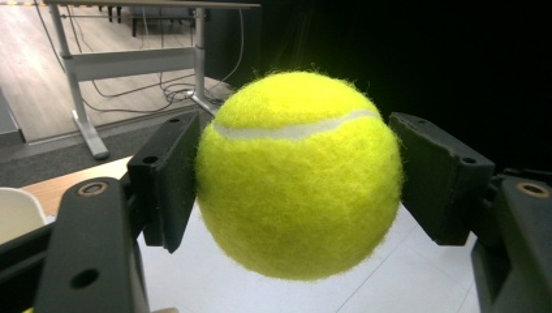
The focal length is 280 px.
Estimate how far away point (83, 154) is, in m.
1.44
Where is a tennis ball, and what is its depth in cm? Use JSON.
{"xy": [300, 167], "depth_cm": 5.8}
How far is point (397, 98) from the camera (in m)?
1.28
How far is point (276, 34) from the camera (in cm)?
166.8
